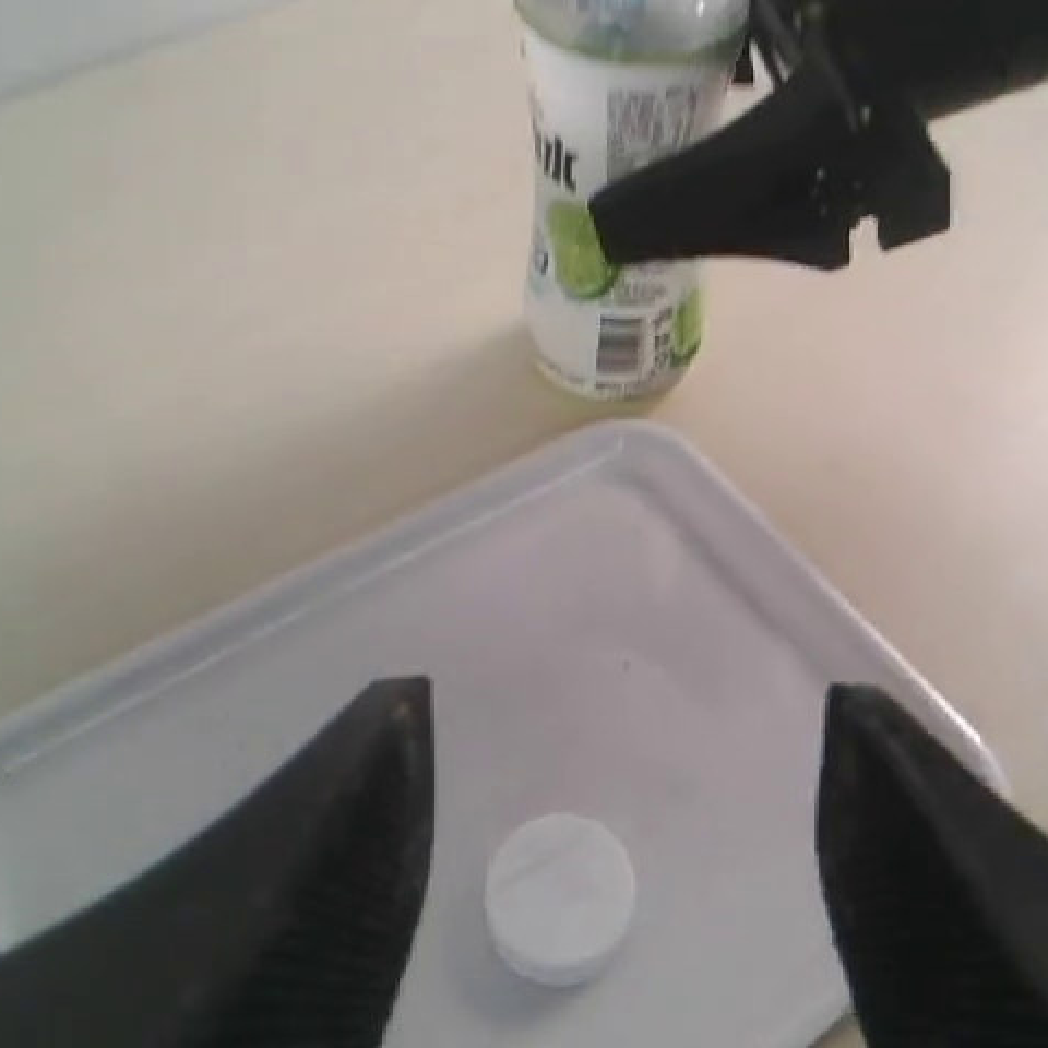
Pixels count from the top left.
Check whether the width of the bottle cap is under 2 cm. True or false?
False
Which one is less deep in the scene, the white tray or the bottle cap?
bottle cap
